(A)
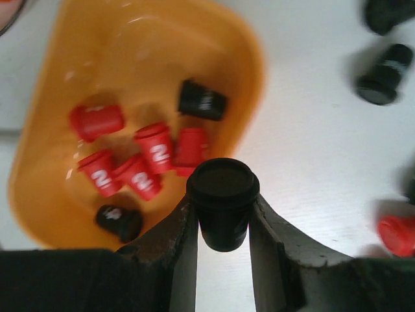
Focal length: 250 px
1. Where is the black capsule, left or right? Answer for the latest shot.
Left
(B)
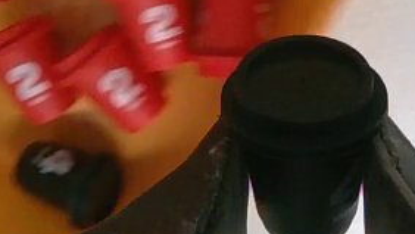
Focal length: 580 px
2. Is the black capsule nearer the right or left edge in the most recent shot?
Left
